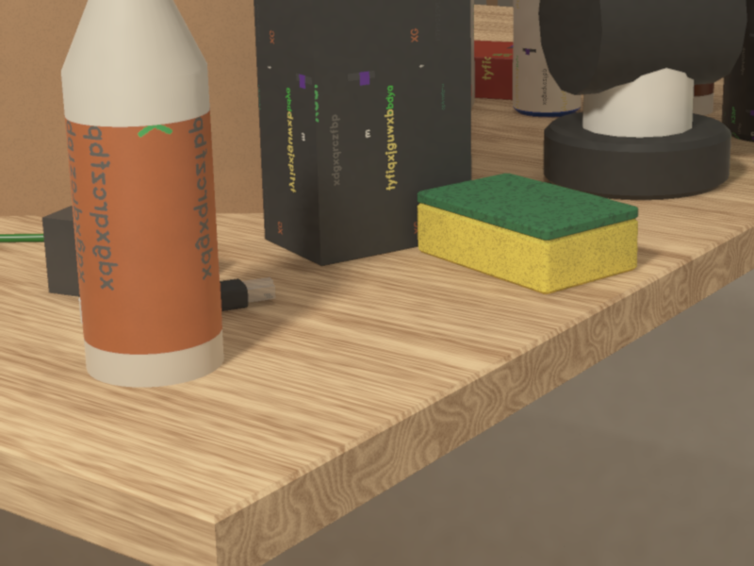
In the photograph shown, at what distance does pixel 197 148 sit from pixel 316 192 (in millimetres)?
174

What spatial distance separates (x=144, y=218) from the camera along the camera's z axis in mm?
641

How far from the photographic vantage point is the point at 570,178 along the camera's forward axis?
3.142 ft

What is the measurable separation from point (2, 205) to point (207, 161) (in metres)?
0.324

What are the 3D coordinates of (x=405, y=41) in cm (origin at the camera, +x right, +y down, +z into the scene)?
(1.5, -12.9, 81.9)

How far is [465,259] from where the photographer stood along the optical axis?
2.672 ft

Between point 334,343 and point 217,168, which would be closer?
point 334,343

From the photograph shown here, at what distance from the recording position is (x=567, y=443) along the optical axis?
7.739ft

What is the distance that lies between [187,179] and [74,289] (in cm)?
16.5

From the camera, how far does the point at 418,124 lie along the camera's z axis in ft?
2.744

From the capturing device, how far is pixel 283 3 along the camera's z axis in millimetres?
809

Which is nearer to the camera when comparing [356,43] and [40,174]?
[356,43]

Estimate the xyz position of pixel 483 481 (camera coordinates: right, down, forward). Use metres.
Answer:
(0.155, 0.288, 2.237)

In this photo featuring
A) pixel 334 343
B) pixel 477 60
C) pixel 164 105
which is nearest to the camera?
pixel 164 105

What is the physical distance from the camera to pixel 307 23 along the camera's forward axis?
0.790 m

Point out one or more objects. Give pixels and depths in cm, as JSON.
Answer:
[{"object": "sponge", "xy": [528, 231], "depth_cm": 76.9}]

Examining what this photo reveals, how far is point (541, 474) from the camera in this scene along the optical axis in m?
2.257

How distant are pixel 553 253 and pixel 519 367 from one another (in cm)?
8.9
